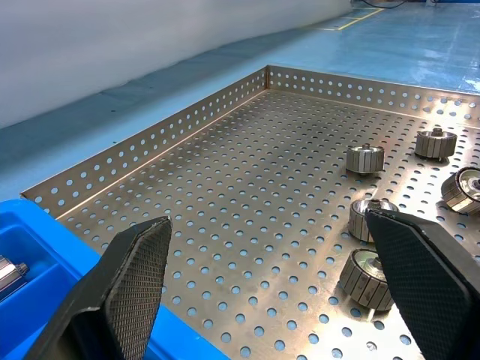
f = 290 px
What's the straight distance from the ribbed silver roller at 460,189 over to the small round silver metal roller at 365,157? 84 mm
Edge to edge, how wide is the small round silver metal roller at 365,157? 35 mm
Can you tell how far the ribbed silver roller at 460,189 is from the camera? 245 mm
